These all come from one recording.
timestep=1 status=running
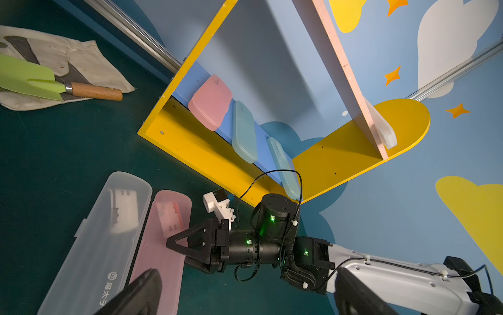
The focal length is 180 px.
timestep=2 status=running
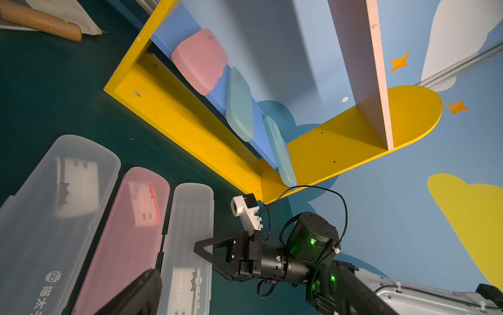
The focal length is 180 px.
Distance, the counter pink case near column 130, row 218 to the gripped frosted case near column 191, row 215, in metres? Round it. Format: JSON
{"answer_m": 0.11}
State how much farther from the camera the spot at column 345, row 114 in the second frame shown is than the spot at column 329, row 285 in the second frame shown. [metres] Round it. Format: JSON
{"answer_m": 0.31}
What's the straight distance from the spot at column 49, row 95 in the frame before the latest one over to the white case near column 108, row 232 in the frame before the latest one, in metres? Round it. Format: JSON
{"answer_m": 0.24}
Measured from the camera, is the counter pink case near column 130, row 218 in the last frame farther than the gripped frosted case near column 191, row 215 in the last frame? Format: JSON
{"answer": false}
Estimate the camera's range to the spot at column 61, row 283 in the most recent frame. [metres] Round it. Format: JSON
{"answer_m": 0.18}
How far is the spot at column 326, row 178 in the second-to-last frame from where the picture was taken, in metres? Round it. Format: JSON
{"answer_m": 0.58}
